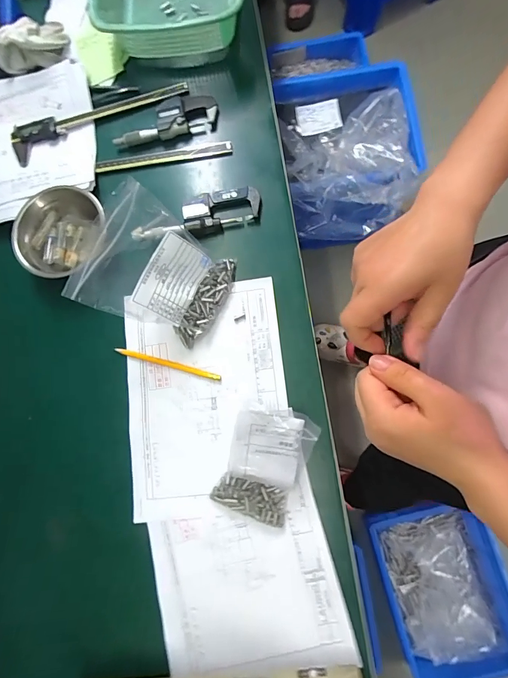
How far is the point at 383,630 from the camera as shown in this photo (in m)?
1.058

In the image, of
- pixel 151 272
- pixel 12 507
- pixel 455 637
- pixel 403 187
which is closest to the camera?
pixel 151 272

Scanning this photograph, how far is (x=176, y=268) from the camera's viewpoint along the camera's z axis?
45.0 cm

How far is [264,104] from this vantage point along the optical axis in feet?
1.784

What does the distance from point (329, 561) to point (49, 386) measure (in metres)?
0.437

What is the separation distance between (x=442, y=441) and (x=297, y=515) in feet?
0.890

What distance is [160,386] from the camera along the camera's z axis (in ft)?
1.630

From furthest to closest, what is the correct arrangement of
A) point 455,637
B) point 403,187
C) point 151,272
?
point 455,637, point 403,187, point 151,272

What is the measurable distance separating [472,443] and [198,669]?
1.356ft

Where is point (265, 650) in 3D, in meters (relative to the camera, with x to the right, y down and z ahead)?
(0.013, 0.356, 0.448)

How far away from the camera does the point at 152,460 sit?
1.588ft

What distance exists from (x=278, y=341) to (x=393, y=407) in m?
0.245

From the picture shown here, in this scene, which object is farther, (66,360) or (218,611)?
(66,360)

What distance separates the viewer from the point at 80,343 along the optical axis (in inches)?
21.61

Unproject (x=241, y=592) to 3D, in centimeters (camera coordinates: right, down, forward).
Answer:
(-1.6, 30.0, 46.0)

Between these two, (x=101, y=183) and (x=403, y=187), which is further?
(x=403, y=187)

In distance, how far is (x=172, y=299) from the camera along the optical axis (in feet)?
1.477

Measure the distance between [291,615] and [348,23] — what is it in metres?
1.660

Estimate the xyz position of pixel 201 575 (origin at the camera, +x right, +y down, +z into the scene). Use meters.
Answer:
(-0.065, 0.286, 0.466)

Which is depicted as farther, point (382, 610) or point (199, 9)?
point (382, 610)

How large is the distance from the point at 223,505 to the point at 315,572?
0.433 ft

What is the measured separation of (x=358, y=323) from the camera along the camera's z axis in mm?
275

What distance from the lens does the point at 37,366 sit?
52.8 cm
